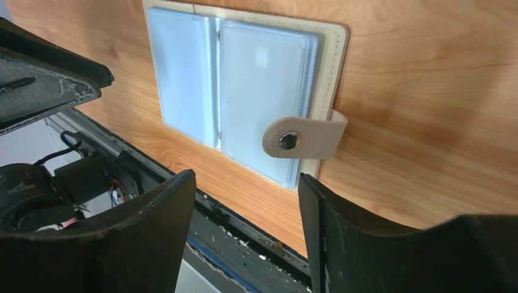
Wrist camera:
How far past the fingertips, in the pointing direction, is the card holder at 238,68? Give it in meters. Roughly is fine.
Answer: 0.05 m forward.
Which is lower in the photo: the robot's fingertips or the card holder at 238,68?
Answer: The robot's fingertips.
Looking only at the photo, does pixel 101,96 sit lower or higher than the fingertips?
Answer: Higher.
